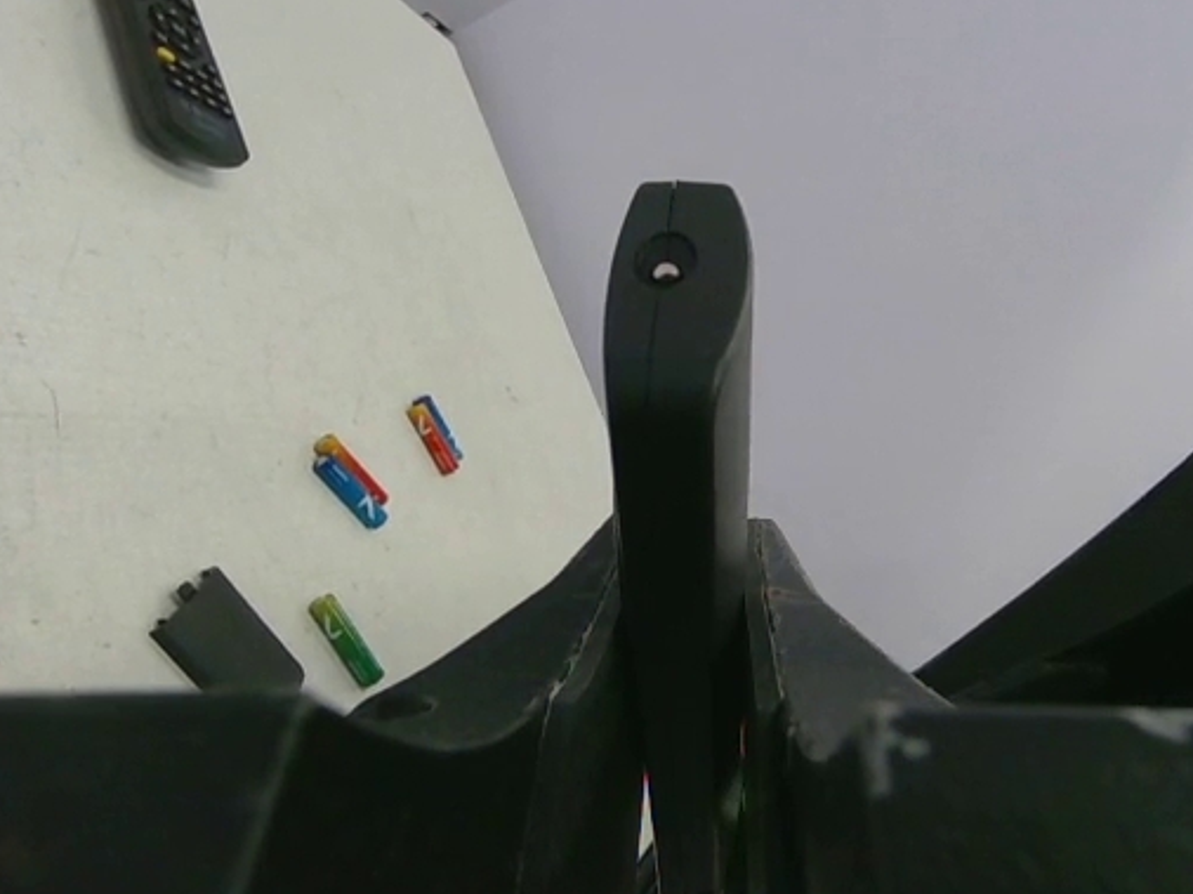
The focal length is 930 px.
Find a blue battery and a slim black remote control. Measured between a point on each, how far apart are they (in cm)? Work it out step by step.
Blue battery: at (343, 484), depth: about 43.2 cm
Slim black remote control: at (180, 102), depth: about 40.2 cm
Difference in the image plane: about 17.9 cm
Depth difference = 43.2 - 40.2 = 3.0 cm
Total distance = sqrt(difference in the image plane^2 + depth difference^2) = sqrt(17.9^2 + 3.0^2) = 18.1 cm
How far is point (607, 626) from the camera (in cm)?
9.6
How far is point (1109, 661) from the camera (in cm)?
16.5
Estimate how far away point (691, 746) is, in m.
0.10
